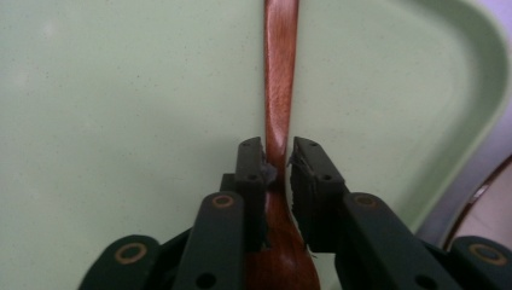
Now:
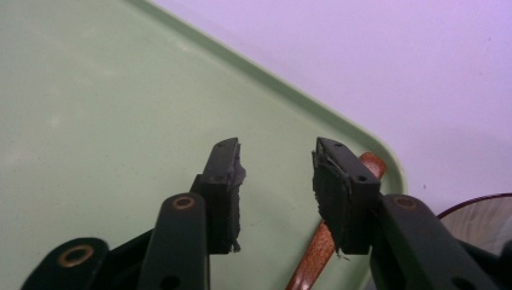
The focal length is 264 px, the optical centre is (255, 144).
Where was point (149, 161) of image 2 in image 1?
[168, 69]
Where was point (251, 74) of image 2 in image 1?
out of view
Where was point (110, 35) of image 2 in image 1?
out of view
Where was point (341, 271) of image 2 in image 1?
[406, 182]
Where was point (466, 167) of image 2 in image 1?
out of view
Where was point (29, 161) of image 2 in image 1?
[41, 82]
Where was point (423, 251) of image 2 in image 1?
on the gripper
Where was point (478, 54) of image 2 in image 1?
out of view
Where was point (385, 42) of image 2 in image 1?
out of view
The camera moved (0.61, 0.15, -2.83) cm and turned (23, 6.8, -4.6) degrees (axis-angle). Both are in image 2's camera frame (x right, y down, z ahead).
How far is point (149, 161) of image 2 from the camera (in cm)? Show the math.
Same point in image 1: (168, 69)
Lens distortion: small
With the camera's turn undone = (168, 69) rotated by (-23, -6.8, 4.6) degrees = (138, 168)
Shift in x = 138 - 149 = -11 px
Pixels from centre = 138 - 255 = -117 px
Depth = (focal length × move right - pixels from centre × move ahead) / shift = (264 × 0.61 - (-117) × (-2.83)) / (-11) = (161.04 - 331.11) / (-11) = -170.07 / (-11) = 15.5 cm
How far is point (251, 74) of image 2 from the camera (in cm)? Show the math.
Same point in image 1: out of view, so can't triangulate
Depth ≈ 18.3 cm
